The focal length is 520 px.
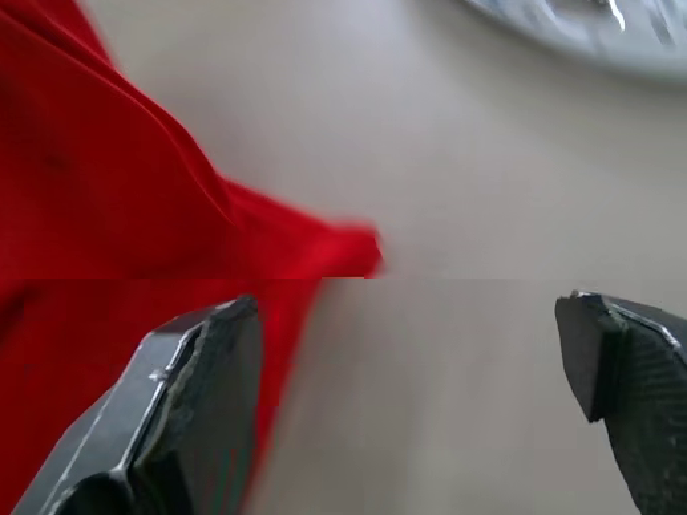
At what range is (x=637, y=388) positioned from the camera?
76 mm

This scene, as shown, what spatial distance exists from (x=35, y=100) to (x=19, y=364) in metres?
0.065

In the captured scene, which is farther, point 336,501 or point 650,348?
point 336,501

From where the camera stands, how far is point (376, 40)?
17.5cm

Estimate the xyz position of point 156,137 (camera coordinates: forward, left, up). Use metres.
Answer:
(0.126, 0.045, 0.029)

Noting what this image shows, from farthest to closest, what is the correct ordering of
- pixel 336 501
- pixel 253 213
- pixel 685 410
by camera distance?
1. pixel 253 213
2. pixel 336 501
3. pixel 685 410

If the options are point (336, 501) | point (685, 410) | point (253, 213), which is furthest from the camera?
point (253, 213)

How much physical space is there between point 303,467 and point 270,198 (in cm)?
7.1

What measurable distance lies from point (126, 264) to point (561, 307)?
0.360 ft

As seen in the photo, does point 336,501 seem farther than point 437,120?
No

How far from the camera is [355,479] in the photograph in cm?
11.1

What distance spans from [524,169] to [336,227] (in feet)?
0.186

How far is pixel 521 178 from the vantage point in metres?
0.146

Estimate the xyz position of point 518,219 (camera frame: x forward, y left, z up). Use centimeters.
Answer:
(13.9, -4.8, 1.0)

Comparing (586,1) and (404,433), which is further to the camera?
(586,1)

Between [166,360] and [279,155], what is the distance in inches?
3.68

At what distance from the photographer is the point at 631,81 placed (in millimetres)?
159

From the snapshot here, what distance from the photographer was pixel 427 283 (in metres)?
0.132

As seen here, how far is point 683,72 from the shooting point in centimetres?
15.9

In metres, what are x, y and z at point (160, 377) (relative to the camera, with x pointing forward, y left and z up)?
(0.067, 0.023, -0.015)

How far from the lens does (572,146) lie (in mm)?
150

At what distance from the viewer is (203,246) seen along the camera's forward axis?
144mm

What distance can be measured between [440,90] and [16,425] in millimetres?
147
